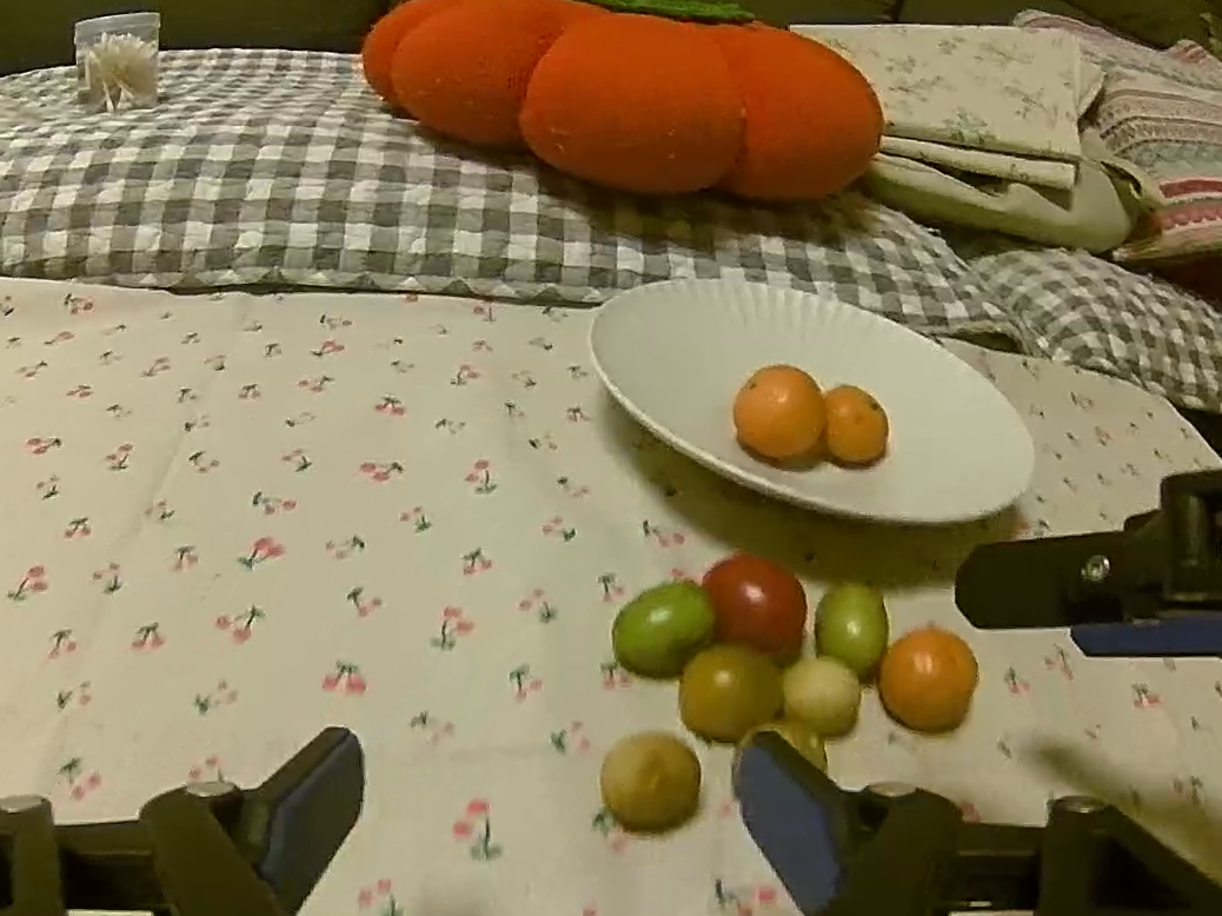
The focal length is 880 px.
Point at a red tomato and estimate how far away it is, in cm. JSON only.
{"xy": [756, 602], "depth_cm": 27.7}
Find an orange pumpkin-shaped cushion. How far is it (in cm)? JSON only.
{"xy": [632, 97], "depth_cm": 43.5}
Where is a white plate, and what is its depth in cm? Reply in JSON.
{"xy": [671, 346], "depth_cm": 41.3}
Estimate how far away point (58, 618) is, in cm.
25.8
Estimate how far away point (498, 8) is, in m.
0.47
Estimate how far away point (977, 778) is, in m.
0.25
